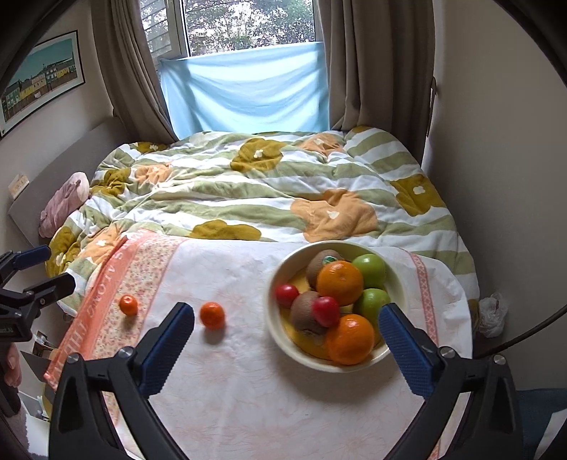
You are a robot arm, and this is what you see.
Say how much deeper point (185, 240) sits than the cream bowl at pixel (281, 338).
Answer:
about 0.187 m
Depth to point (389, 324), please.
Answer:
about 0.092 m
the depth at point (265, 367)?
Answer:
about 0.240 m
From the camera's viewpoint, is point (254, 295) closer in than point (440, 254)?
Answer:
yep
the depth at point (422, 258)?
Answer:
about 0.341 m
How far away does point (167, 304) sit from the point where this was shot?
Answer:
about 0.313 m
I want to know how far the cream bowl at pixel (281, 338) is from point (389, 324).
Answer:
about 0.180 m
